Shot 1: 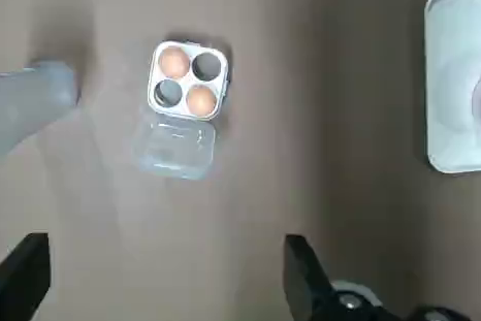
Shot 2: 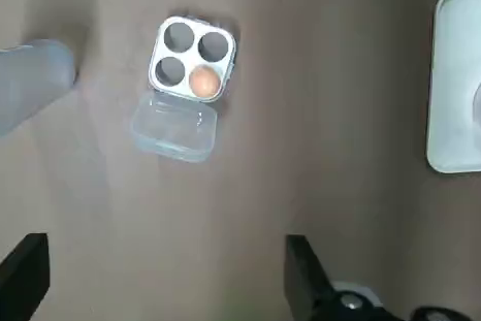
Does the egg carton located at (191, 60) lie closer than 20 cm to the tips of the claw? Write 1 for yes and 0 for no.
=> 0
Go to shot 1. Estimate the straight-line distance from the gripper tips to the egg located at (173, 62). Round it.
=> 41 cm
